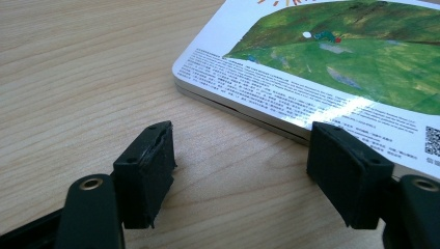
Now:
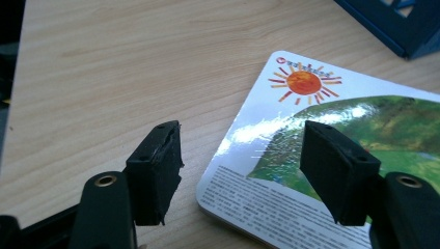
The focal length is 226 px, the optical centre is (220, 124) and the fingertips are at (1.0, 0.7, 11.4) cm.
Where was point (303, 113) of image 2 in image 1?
[280, 12]
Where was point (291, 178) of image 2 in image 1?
[265, 58]
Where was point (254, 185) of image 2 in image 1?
[230, 63]
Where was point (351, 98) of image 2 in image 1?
[327, 1]
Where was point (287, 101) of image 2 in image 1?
[266, 3]
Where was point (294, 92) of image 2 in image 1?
out of view
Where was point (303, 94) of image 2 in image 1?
out of view
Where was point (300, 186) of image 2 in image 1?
[273, 63]
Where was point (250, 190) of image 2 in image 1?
[225, 66]
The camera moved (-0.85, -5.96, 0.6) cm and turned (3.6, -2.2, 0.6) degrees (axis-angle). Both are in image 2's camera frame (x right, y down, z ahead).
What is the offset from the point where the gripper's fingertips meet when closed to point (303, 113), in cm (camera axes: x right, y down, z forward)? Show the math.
In image 1: (280, 12)
Lens distortion: small
Corrected for the turn = (280, 12) rotated by (-3.6, 2.2, -0.6) degrees = (286, 27)
Disparity in y = 27 - 113 = -86 px
Pixels from centre = 27 - 124 = -97 px
Depth = (focal length * move down - pixels from centre * move ahead) / disparity = (226 * (-5.96) - (-97) * 0.6) / (-86) = (-1346.96 - (-58.2)) / (-86) = -1288.76 / (-86) = 15.0 cm
Right of the camera = (x - centre x) * depth / focal length = (303 - 220) * 15.0 / 226 = 5.5 cm
Down from the camera = (y - centre y) * depth / focal length = (113 - 124) * 15.0 / 226 = -0.7 cm
Offset = (right, down, depth) - fingertips = (5.5, -0.7, 15.0) - (1.0, 0.7, 11.4) = (4.5, -1.4, 3.6) cm
Between the fingers? no
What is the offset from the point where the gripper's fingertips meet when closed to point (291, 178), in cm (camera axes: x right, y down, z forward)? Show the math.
In image 1: (265, 58)
Lens distortion: small
Corrected for the turn = (265, 58) rotated by (-3.6, 2.2, -0.6) degrees = (273, 72)
Disparity in y = 72 - 178 = -106 px
Pixels from centre = 72 - 124 = -52 px
Depth = (focal length * move down - pixels from centre * move ahead) / disparity = (226 * (-5.96) - (-52) * 0.6) / (-106) = (-1346.96 - (-31.2)) / (-106) = -1315.76 / (-106) = 12.4 cm
Right of the camera = (x - centre x) * depth / focal length = (291 - 220) * 12.4 / 226 = 3.9 cm
Down from the camera = (y - centre y) * depth / focal length = (178 - 124) * 12.4 / 226 = 3.0 cm
Offset = (right, down, depth) - fingertips = (3.9, 3.0, 12.4) - (1.0, 0.7, 11.4) = (2.9, 2.3, 1.0) cm
Between the fingers? no
